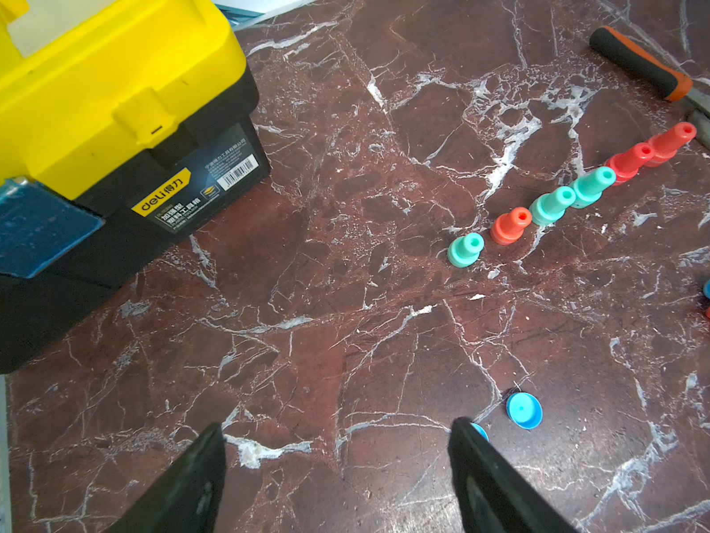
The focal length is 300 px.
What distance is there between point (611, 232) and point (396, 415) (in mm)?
269

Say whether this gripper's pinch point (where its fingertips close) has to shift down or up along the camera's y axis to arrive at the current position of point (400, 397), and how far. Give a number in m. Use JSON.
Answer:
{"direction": "down", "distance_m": 0.061}

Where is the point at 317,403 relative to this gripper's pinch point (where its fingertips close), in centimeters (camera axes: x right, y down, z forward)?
(-3.0, 6.8, 17.8)

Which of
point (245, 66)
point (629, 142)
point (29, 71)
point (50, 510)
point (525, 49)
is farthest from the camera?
point (525, 49)

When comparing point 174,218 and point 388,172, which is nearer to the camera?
point 174,218

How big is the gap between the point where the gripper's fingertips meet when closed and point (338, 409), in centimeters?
19.1

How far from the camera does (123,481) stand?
0.849ft

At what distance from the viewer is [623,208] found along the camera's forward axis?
1.036ft

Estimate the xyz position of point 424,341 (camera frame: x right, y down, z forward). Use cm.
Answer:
(6.4, 6.6, 28.6)

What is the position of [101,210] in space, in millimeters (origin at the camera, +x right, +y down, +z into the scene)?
(-179, -37, 200)

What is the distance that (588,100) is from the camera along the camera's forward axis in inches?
13.65

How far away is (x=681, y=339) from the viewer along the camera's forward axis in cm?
28.4

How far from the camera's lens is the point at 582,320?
0.29 meters

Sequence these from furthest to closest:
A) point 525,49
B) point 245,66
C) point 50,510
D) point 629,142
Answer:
point 525,49 > point 629,142 > point 50,510 > point 245,66

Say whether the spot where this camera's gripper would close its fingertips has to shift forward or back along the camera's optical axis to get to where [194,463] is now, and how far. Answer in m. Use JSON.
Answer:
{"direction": "back", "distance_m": 0.022}

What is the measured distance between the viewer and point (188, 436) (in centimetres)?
26.7

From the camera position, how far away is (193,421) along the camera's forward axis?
0.27 meters

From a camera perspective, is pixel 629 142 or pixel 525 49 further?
pixel 525 49

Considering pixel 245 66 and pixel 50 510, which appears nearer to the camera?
pixel 245 66

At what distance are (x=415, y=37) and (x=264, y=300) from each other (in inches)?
13.69

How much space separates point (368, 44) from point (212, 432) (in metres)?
0.42

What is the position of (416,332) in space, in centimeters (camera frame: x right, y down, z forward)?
(5.8, 5.9, 28.8)

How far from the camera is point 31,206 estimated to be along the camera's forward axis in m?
0.17

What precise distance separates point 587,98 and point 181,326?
1.625 feet

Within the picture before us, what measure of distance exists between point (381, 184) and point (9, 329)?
13.98 inches

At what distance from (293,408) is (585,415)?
0.26 metres

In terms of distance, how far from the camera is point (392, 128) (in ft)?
1.12
